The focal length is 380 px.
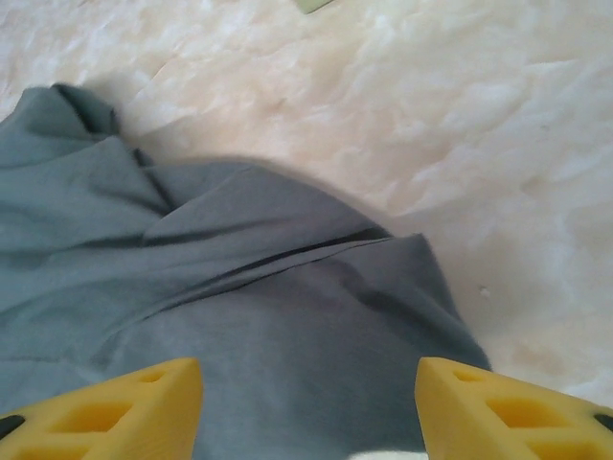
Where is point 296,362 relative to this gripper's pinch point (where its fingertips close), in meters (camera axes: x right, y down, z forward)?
(-0.006, 0.026, 0.086)

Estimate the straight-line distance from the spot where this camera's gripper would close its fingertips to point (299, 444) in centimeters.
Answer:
10.0

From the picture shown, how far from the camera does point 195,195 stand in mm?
245

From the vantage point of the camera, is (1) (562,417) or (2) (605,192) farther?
(2) (605,192)

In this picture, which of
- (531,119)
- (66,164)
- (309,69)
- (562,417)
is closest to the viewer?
(562,417)

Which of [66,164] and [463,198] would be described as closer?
[463,198]

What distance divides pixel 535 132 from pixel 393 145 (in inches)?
2.88

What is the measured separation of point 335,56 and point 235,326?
0.614ft

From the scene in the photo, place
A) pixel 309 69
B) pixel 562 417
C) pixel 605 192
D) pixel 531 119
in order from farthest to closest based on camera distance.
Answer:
pixel 309 69 > pixel 531 119 > pixel 605 192 > pixel 562 417

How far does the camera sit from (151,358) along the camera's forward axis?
20.8 centimetres

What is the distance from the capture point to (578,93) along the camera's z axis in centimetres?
18.7

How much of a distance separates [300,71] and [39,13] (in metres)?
0.392

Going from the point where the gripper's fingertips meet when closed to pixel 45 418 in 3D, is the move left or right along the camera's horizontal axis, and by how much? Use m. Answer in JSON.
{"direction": "left", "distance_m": 0.045}

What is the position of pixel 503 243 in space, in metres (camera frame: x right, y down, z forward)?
(0.098, 0.005, 0.186)

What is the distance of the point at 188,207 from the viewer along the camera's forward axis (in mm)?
227

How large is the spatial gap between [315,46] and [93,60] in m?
0.251

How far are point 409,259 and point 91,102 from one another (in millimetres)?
285

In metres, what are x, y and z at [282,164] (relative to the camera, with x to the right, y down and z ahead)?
(-0.016, -0.046, 0.252)

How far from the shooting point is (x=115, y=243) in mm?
235

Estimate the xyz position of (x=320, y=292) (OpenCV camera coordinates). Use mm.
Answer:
(7, 31, 197)

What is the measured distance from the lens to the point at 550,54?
0.197 m

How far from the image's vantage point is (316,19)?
269 mm

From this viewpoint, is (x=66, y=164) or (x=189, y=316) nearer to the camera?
(x=189, y=316)

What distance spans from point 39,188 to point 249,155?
0.131 m

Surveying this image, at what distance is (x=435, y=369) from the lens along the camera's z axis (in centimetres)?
8.2

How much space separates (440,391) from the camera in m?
0.079

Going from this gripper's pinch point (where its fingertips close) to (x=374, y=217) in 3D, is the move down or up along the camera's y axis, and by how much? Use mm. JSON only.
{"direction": "up", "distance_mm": 45}
